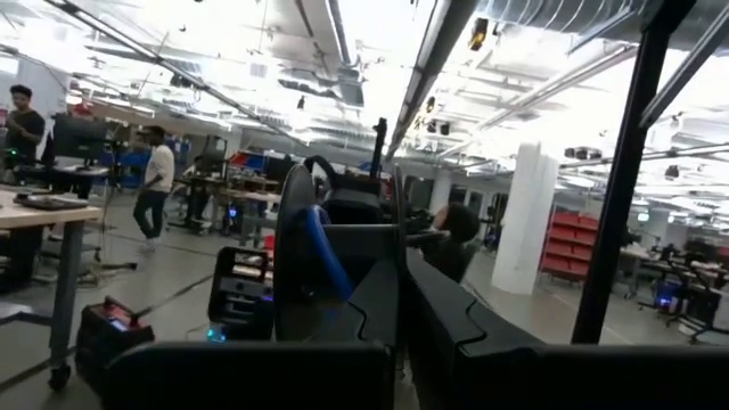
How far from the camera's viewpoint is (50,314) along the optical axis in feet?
6.679

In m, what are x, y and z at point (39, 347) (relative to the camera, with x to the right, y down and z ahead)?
(-2.059, 0.880, 2.295)

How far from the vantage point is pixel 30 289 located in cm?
281.4

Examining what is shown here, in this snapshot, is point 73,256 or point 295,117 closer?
point 73,256

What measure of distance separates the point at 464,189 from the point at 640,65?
17.046 ft

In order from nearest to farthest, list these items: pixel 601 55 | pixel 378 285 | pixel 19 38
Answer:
pixel 378 285
pixel 601 55
pixel 19 38

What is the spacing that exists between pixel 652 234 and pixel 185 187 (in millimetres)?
7216

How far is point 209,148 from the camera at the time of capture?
5950 millimetres

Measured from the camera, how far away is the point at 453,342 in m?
0.061

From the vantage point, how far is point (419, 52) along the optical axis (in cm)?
267.9

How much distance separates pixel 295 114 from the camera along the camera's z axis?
231.97 inches

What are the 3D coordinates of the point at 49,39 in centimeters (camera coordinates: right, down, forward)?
(-429.7, -228.7, 494.7)

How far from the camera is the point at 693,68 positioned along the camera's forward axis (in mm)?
576

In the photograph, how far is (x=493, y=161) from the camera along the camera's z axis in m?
5.665

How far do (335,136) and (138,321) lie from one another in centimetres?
431.2

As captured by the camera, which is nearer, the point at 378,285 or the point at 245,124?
the point at 378,285

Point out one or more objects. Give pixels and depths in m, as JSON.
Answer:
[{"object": "spool", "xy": [299, 256], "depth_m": 0.117}]

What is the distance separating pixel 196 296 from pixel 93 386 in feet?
5.189
